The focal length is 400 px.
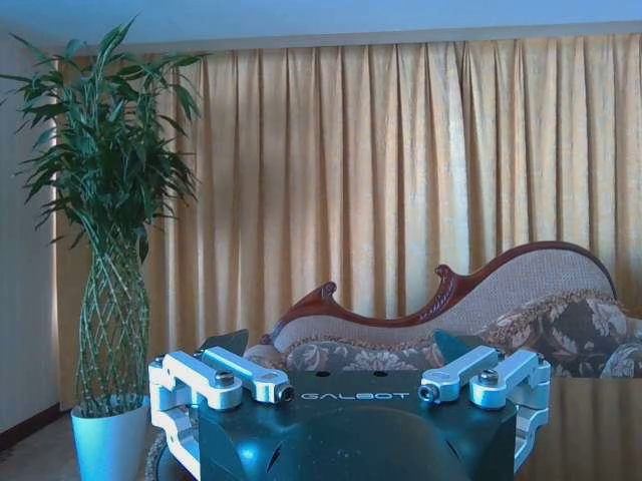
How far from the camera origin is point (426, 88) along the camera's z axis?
2.469 metres

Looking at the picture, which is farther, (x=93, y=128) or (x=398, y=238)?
(x=398, y=238)

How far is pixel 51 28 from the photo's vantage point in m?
2.158

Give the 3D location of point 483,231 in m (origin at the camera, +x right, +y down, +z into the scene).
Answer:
(1.001, -0.080, 2.454)

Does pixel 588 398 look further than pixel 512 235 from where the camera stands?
No

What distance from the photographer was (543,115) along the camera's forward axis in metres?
2.456

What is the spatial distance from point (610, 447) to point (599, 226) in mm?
2386

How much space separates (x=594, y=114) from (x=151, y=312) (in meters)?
3.026

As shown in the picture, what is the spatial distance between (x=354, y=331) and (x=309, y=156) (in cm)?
119.0

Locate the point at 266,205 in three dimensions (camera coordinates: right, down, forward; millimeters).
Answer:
(-358, -249, 2530)

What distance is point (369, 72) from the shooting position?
8.168ft

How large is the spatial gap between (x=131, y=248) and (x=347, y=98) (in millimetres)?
1555

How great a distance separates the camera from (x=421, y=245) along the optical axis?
2.436 m

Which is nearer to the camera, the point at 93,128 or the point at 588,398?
the point at 588,398

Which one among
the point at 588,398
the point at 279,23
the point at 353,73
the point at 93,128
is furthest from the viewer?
the point at 353,73

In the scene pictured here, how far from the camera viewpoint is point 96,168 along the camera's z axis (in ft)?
5.659

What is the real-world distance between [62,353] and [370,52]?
9.102 feet

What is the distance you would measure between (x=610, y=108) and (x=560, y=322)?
1.639m

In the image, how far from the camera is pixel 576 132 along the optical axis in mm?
2435

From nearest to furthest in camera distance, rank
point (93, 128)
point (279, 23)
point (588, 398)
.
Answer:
point (588, 398) → point (93, 128) → point (279, 23)

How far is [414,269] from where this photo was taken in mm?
2448

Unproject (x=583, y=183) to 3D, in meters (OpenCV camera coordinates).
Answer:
(1.612, -0.377, 2.419)

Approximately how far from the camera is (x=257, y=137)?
2530 millimetres
